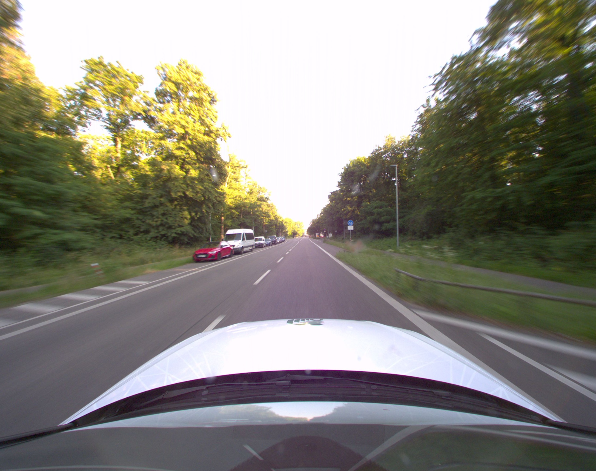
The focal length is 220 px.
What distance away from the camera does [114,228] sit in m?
20.5

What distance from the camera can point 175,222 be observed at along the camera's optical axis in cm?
2203

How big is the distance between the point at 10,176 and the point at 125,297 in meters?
12.5

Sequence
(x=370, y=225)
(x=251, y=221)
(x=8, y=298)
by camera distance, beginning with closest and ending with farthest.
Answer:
1. (x=8, y=298)
2. (x=370, y=225)
3. (x=251, y=221)

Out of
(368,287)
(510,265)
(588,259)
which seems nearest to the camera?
(368,287)

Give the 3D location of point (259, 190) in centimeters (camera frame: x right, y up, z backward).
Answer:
(-1153, 1182, -6044)

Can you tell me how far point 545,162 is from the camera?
494 inches

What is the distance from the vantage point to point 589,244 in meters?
7.99

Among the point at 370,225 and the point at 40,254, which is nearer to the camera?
the point at 40,254

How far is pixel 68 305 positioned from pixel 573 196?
2023 centimetres

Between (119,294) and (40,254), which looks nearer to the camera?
(119,294)

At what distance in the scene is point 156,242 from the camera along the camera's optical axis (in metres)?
19.8

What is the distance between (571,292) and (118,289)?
1217 centimetres

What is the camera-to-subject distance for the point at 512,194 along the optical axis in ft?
36.4

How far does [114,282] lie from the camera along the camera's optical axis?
8.72 m

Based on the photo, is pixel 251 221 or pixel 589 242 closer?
pixel 589 242

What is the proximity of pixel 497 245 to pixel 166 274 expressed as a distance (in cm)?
1650

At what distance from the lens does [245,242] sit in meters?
23.1

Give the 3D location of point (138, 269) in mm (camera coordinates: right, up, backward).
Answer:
(-8388, -1769, -11412)

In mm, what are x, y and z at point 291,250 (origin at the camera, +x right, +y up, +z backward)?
(-1060, -1603, -22090)

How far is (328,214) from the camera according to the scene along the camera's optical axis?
6988cm

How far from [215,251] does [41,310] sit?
10703mm

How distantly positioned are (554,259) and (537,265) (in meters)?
0.56
